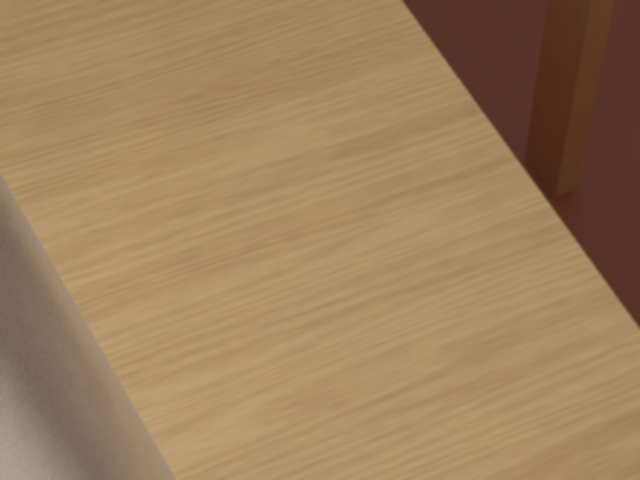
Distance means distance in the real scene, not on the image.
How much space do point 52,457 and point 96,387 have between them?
2.4 cm

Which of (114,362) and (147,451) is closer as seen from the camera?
(147,451)

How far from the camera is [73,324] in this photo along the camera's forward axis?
14.10 inches

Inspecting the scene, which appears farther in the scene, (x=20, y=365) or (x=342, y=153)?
(x=342, y=153)

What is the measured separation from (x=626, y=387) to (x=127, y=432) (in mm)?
452

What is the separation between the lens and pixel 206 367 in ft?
2.60

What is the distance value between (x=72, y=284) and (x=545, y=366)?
11.68 inches

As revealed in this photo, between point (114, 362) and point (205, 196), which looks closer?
point (114, 362)

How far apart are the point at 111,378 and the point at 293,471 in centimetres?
37.0

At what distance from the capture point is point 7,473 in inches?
13.54

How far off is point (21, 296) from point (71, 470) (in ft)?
0.22

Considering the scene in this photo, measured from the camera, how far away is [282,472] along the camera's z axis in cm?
74.7

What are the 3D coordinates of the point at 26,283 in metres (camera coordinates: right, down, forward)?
(-0.071, 0.011, 0.322)

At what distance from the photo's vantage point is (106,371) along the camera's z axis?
1.270 ft

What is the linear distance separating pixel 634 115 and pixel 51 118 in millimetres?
1198

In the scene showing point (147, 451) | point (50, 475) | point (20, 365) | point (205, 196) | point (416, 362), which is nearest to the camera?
point (20, 365)

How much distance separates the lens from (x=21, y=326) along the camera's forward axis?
12.70 inches

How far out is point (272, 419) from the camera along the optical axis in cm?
76.9

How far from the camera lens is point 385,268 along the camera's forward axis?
0.84 metres

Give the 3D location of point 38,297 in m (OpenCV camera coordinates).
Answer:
(-0.070, 0.014, 0.329)

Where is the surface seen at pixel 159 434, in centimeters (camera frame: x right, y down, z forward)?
(-9.2, 11.2, 76.4)

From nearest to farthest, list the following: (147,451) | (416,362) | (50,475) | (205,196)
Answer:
(50,475)
(147,451)
(416,362)
(205,196)

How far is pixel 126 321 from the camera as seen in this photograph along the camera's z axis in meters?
0.81
